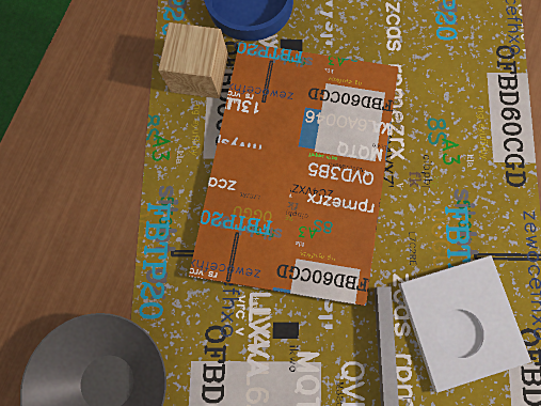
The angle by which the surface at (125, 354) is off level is 36°.
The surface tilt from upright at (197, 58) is 90°.
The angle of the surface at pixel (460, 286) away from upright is 90°.
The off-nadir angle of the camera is 13°.
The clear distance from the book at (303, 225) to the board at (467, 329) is 1.1 in.
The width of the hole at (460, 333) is 1.6 in.
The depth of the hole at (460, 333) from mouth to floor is 0.2 in.
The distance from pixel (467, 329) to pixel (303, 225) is 6.7 in.
